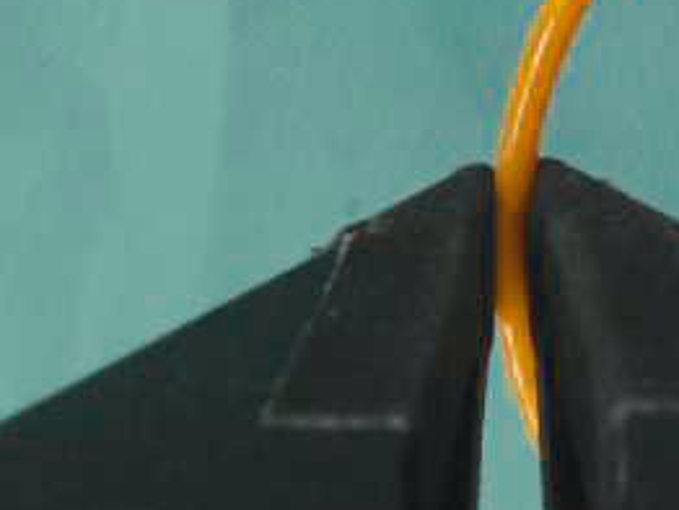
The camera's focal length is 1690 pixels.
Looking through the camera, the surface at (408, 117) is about 248 millimeters away.
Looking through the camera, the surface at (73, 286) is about 271 millimeters away.
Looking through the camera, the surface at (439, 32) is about 240 millimeters away.
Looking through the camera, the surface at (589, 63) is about 238 millimeters away.
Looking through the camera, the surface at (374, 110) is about 248 millimeters away.
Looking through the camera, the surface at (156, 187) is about 261 millimeters away.
